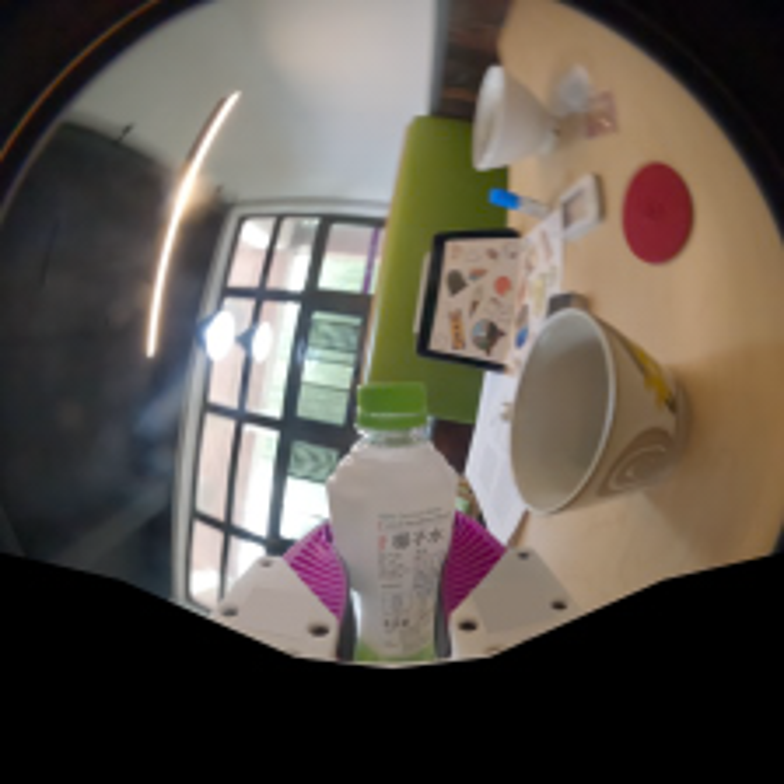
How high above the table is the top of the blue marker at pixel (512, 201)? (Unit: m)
0.076
